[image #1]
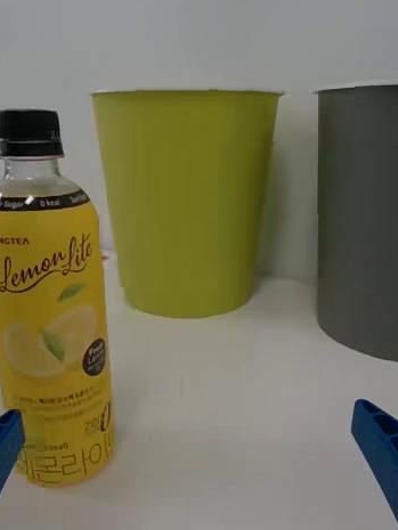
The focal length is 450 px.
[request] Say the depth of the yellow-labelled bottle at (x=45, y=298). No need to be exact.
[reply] It's 8in away.
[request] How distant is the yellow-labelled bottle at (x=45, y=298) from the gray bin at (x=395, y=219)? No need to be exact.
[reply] Roughly 11in in a straight line.
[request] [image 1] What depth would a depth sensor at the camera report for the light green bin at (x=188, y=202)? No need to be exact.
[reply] 17in from the camera.
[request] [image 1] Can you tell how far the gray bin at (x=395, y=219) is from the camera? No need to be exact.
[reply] Depth: 14in.
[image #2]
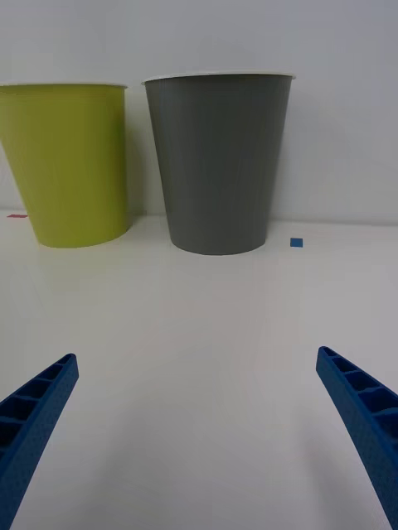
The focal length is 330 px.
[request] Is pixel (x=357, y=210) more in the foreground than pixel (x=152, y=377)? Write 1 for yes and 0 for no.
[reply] 0
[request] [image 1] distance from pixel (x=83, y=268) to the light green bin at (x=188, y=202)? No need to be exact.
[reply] About 9in, straight-line.
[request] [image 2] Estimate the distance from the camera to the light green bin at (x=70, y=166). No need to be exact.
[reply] Depth: 18in.
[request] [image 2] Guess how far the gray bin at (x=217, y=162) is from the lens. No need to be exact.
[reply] Its depth is about 16in.
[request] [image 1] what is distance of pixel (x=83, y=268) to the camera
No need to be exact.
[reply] The camera is 9in from pixel (x=83, y=268).
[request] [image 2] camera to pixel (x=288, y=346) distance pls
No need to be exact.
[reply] 11in.
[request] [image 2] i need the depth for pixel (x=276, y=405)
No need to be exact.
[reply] 9in, roughly.
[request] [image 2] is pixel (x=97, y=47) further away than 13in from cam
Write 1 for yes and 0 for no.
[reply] 1
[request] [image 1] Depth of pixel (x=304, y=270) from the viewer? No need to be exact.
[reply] It's roughly 24in from the lens.
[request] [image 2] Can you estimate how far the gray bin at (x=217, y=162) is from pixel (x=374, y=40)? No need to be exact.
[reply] ~12in
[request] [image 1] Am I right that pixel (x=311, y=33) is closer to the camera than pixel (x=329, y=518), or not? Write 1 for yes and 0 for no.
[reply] 0
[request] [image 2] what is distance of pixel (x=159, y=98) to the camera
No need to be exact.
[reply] Maybe 15in.
